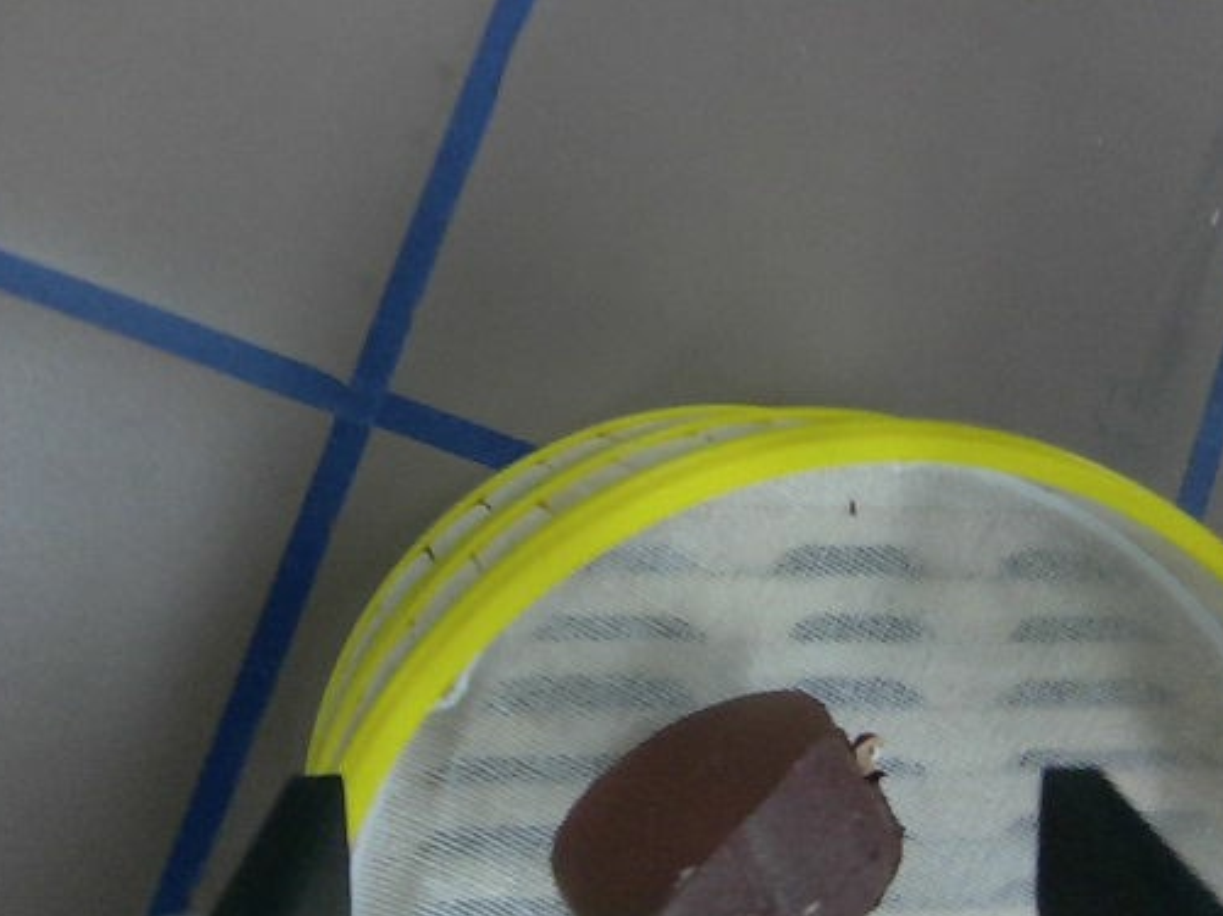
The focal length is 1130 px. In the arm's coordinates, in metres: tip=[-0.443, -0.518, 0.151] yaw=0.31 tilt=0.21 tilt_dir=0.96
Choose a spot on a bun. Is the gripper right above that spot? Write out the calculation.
Bun: at (735, 841)
Spot straight below the gripper: (601, 685)
Offset right in the picture ≈ 0.018 m
Offset up in the picture ≈ -0.020 m
Picture right, in the arm's axes = (cos(yaw), sin(yaw)) = (cos(0.31), sin(0.31)) = (0.952, 0.305)
Picture up, in the arm's axes = (-sin(yaw), cos(yaw)) = (-0.305, 0.952)
Move = offset right × picture right + offset up × picture up = 0.018 × (0.952, 0.305) + (-0.020) × (-0.305, 0.952) = (0.023, -0.014) m
Goal = tip + move = (-0.443, -0.518) + (0.023, -0.014) = (-0.420, -0.532) m
Length of the move = √(0.023² + (-0.014)²) = 0.027 m
Lined up (within 0.02 m)? 0.027 ≥ 0.02, so no
